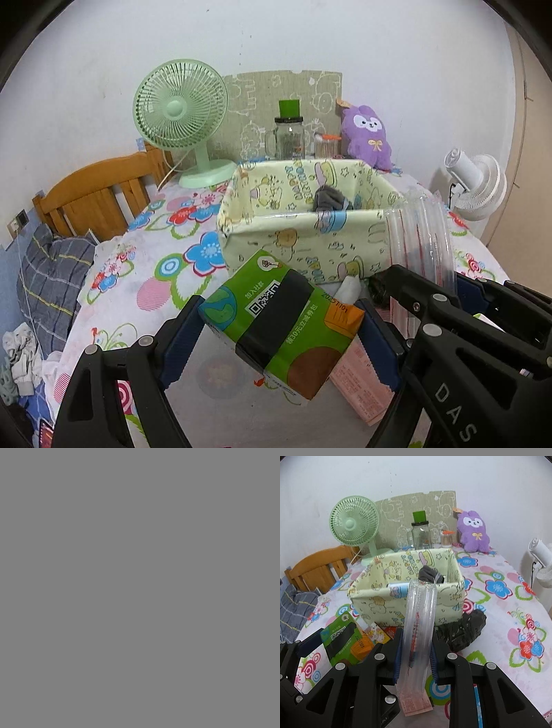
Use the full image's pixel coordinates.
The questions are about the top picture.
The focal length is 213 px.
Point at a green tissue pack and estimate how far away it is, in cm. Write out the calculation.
Pixel: (276, 324)
Opposite edges: (261, 310), (291, 331)
Apparent size = √((291 - 261)² + (331 - 310)²) = 37 px
Actual size ≈ 1.7 cm
Depth = focal length · actual size / apparent size = 213 · 1.7 / 37 = 9.8 cm
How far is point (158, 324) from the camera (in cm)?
20.8
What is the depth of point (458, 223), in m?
0.320
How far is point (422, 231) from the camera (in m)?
0.102
